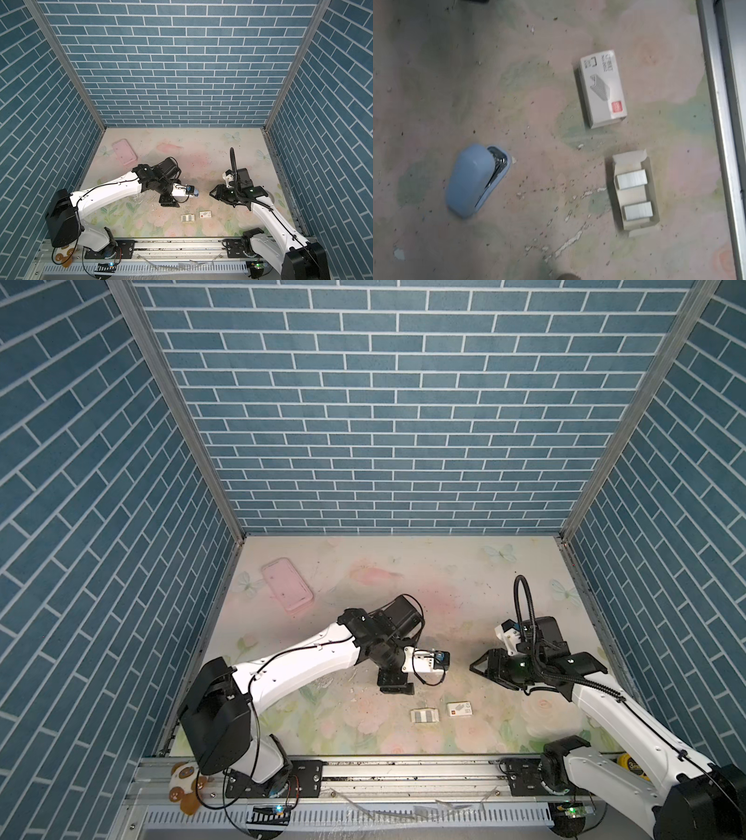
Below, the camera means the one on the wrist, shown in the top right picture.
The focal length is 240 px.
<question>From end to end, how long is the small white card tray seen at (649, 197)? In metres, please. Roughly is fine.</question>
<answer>Estimated 0.06 m.</answer>
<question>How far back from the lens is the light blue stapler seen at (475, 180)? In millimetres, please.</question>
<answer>Around 185 mm.</answer>
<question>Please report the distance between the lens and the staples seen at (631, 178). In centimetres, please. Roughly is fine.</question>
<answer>That's 21 cm.</answer>
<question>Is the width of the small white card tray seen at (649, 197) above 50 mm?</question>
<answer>No.</answer>
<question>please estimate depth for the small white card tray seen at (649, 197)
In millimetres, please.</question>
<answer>Somewhere near 213 mm.</answer>
